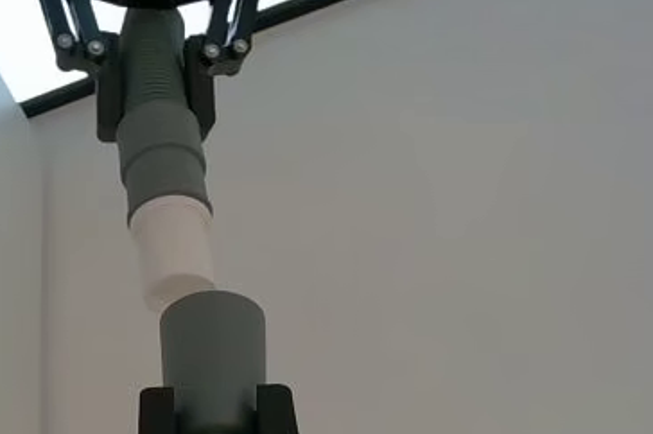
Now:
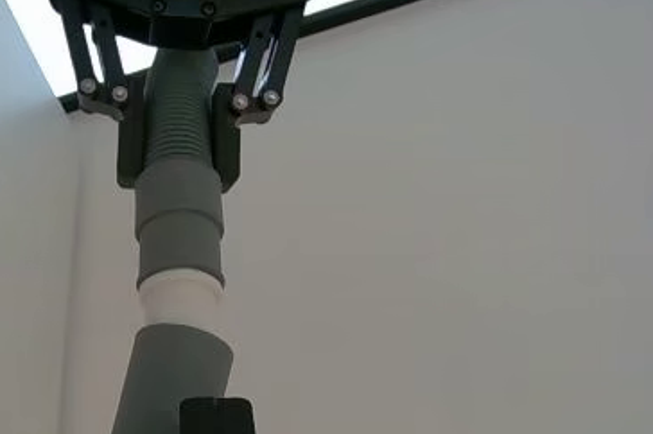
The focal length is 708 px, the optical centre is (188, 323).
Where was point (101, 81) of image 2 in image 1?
[77, 38]
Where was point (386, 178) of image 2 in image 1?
[346, 164]
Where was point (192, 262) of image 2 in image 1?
[180, 189]
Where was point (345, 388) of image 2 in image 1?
[322, 367]
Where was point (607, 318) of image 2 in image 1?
[568, 280]
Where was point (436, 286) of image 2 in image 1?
[403, 262]
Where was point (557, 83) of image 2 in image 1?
[501, 65]
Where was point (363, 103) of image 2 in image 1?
[318, 95]
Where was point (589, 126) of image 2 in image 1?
[535, 103]
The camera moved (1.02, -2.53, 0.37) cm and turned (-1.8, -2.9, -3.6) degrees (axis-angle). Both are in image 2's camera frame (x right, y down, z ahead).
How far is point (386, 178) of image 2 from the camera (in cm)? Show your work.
Same point in image 1: (346, 164)
Lens distortion: small
Without the rotation = (346, 164) rotated by (1.8, 2.9, 3.6) degrees = (396, 150)
Disparity in y = 150 - 178 = -28 px
Pixels from centre = 150 - 323 = -173 px
Depth = (focal length · move down - pixels from centre · move ahead) / disparity = (708 · (-2.53) - (-173) · 0.37) / (-28) = (-1791.24 - (-64.01)) / (-28) = -1727.23 / (-28) = 61.7 cm
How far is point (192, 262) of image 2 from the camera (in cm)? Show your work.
Same point in image 1: (180, 189)
Lens distortion: small
Without the rotation = (180, 189) rotated by (1.8, 2.9, 3.6) degrees = (225, 167)
Disparity in y = 167 - 262 = -95 px
Pixels from centre = 167 - 323 = -156 px
Depth = (focal length · move down - pixels from centre · move ahead) / disparity = (708 · (-2.53) - (-156) · 0.37) / (-95) = (-1791.24 - (-57.72)) / (-95) = -1733.52 / (-95) = 18.2 cm
